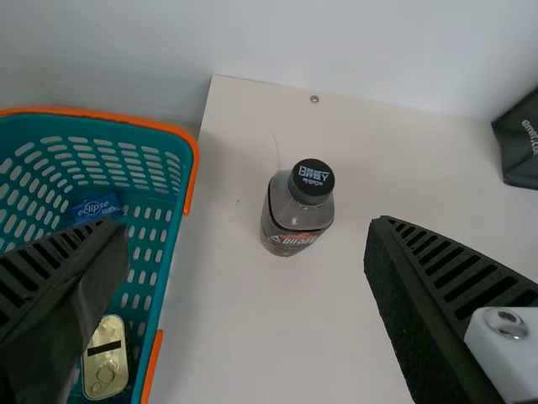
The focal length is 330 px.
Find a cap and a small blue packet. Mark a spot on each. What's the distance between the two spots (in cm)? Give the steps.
Cap: pixel (311, 181), depth ≈ 28.6 cm
Small blue packet: pixel (105, 205), depth ≈ 54.2 cm
Offset across the image ≈ 31.0 cm
Depth offset = 54.2 - 28.6 = 25.6 cm
Total distance = sqrt(offset across the image^2 + depth offset^2) = sqrt(31.0^2 + 25.6^2) = 40.2 cm
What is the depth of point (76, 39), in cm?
48.8
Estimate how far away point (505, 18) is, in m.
0.412
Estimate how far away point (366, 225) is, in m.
0.460
